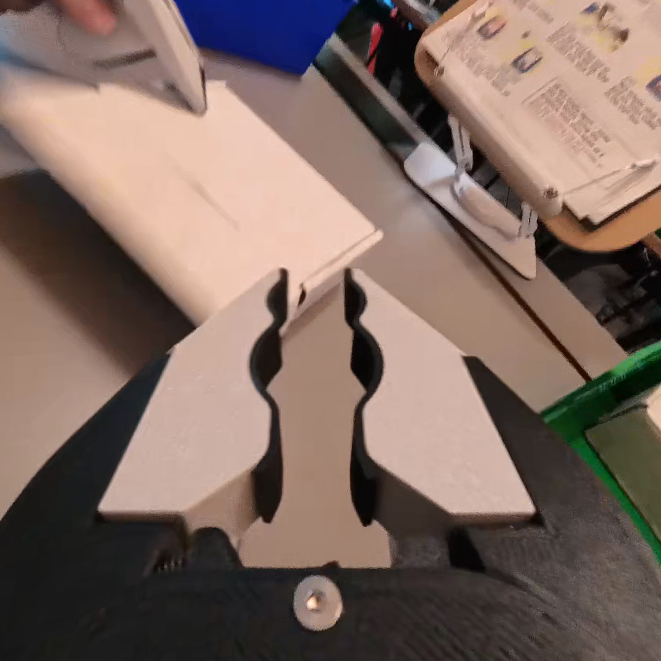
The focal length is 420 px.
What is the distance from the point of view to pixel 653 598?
0.057 meters

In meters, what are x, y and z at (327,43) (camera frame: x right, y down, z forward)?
(-0.007, -0.478, 0.668)

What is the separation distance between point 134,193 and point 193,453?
0.155 meters

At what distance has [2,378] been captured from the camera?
162mm

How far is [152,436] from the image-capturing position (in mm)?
75

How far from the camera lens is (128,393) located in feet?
0.272

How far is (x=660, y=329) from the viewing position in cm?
166.5

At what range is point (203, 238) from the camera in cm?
19.4

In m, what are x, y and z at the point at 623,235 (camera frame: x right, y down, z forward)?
(0.271, -0.092, 0.399)

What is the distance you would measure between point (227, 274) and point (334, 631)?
0.528 ft

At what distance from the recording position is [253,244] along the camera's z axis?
21.0 cm

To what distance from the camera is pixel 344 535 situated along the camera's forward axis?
0.208m

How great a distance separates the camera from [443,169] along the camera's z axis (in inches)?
24.04

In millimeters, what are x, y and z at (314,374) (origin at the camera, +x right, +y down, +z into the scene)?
(-11, 25, 254)
